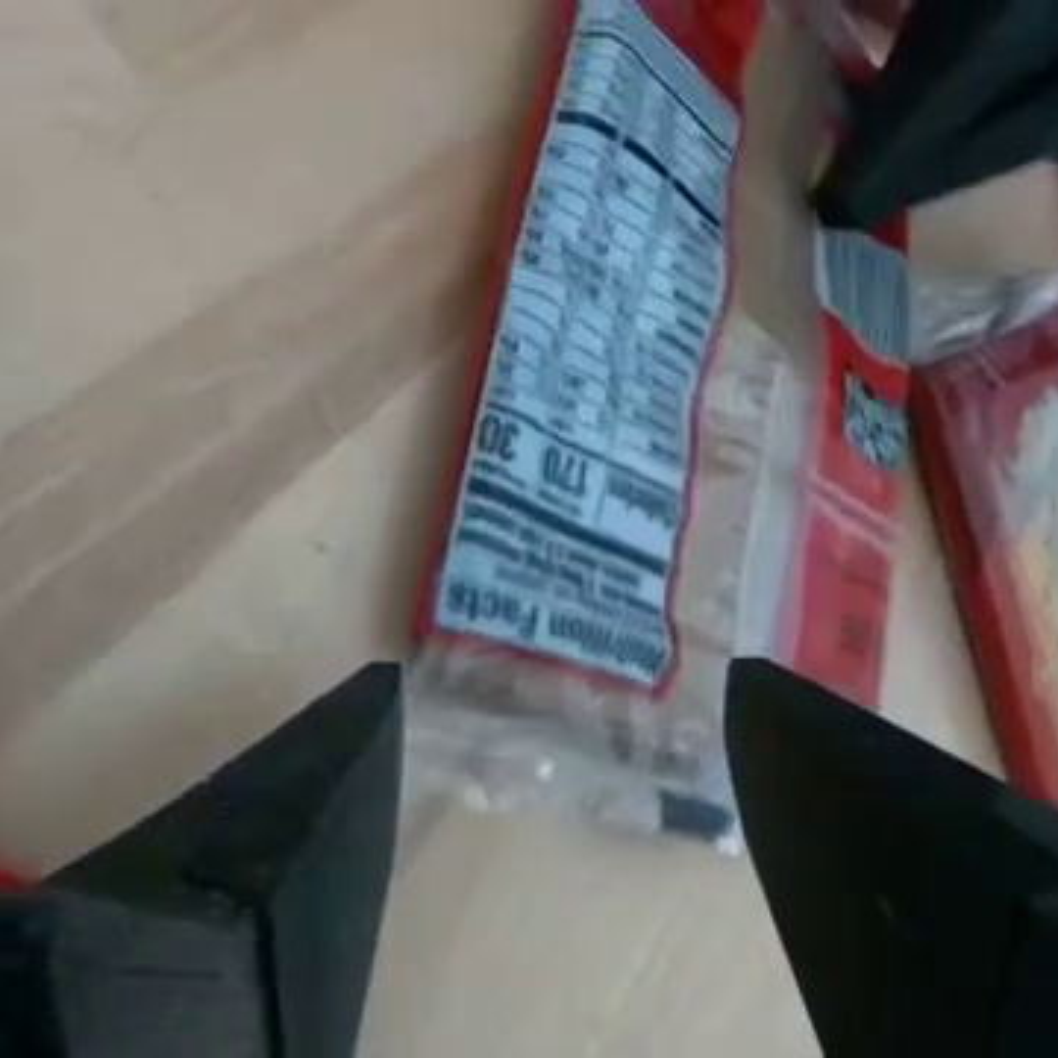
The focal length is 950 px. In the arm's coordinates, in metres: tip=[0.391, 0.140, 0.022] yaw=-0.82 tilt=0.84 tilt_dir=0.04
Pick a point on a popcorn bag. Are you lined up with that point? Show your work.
Popcorn bag: pixel (598, 383)
Where the gripper would land if it went straight down: (430, 706)
Gap right in the picture ~ 0.024 m
Gap up in the picture ~ 0.050 m
Picture right, in the arm's axes = (cos(yaw), sin(yaw)) = (cos(-0.82), sin(-0.82)) = (0.682, -0.731)
Picture up, in the arm's axes = (-sin(yaw), cos(yaw)) = (0.731, 0.682)
Move = gap right * picture right + gap up * picture up = 0.024 * (0.682, -0.731) + 0.050 * (0.731, 0.682) = (0.053, 0.017) m
Target = tip + move = (0.391, 0.140) + (0.053, 0.017) = (0.444, 0.157) m
Length of the move = sqrt(0.053**2 + 0.017**2) = 0.056 m
Lined up (within 0.02 m)? 0.056 >= 0.02, so no
